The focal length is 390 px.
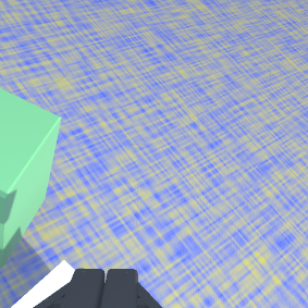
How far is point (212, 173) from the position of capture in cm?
28.1

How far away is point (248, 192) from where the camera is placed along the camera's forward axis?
28.2 centimetres

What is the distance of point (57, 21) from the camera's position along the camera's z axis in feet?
1.069

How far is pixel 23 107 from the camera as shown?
16.7cm

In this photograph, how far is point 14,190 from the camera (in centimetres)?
14.7

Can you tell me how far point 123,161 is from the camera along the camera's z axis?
0.856ft
